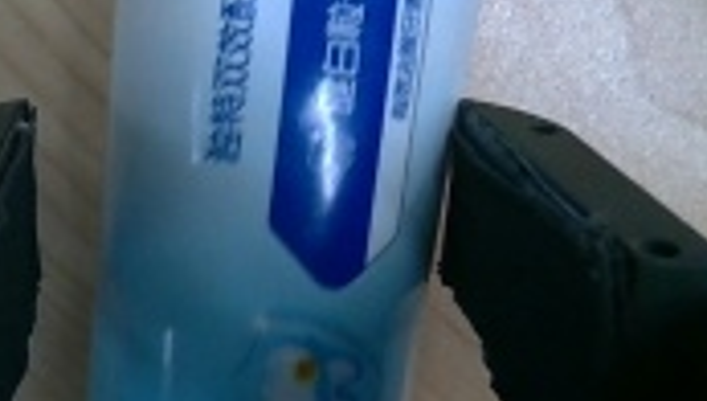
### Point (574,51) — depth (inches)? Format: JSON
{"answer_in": 5}

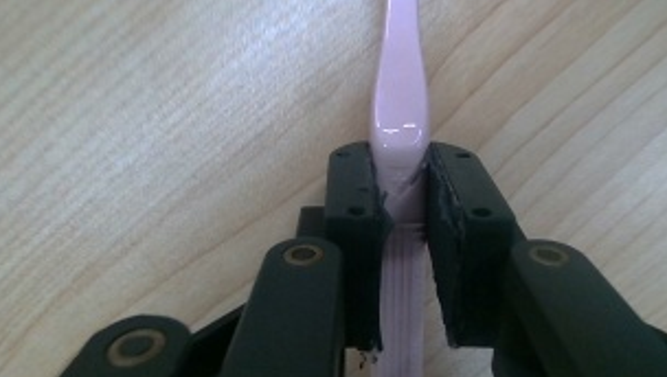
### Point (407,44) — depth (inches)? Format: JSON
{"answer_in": 4}

